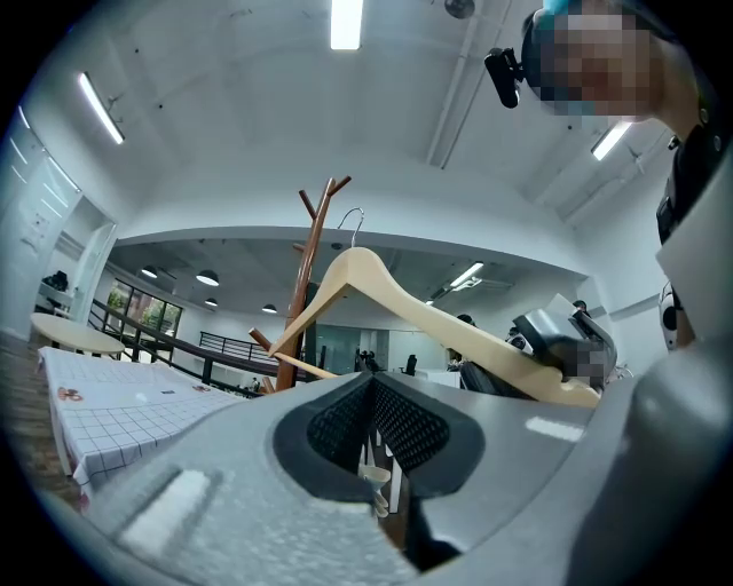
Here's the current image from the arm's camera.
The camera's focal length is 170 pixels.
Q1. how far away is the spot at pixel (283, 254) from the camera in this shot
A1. 3.85 m.

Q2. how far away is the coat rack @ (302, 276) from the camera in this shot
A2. 0.39 m.

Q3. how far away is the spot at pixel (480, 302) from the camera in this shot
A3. 4.46 m.

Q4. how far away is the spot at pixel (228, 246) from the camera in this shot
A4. 3.41 m.

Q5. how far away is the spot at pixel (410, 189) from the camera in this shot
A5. 1.68 m.

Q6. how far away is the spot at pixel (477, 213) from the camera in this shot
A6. 1.65 m.

